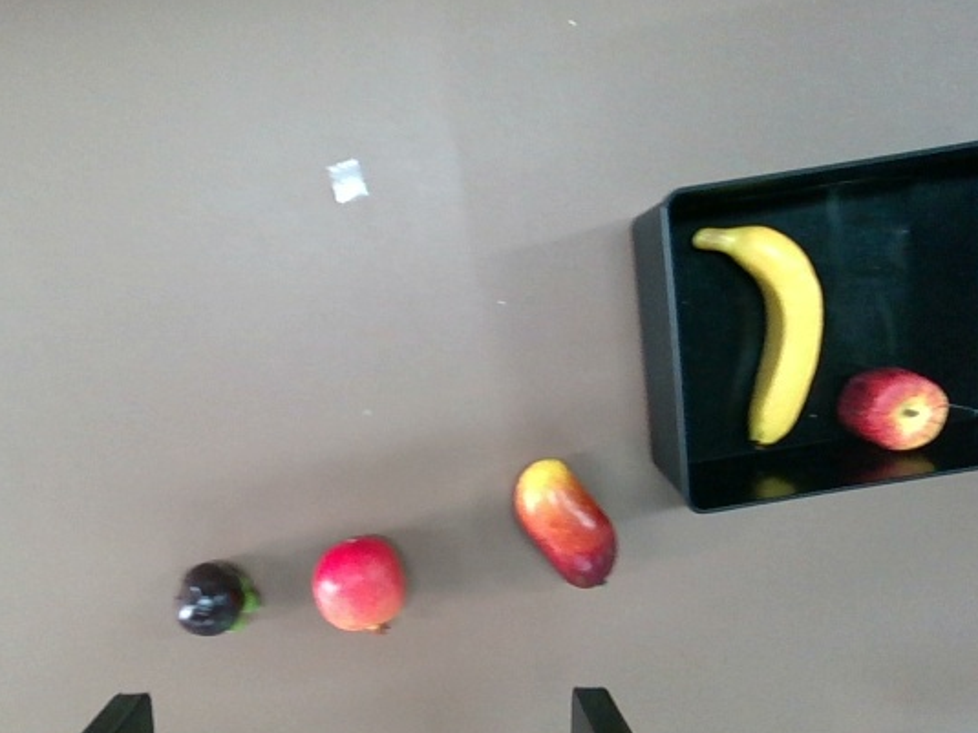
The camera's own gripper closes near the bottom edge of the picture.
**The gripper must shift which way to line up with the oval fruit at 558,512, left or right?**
right

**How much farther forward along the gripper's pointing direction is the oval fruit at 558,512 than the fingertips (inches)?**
16.8

